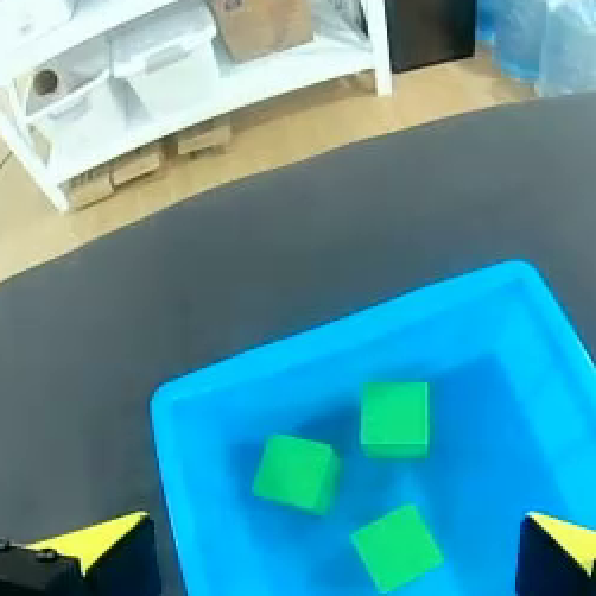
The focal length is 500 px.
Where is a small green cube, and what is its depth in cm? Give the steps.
Position in the image: (300, 468)
Endpoints: (288, 503), (308, 440)
Size in the image = sqrt((308 - 288)**2 + (503 - 440)**2) = 66 px
True size ~ 3.0 cm
Depth = focal length * true size / size in the image = 500 * 3.0 / 66 = 22.7 cm
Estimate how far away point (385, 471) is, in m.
0.239
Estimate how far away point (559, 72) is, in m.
1.210
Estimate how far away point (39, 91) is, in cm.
104.5
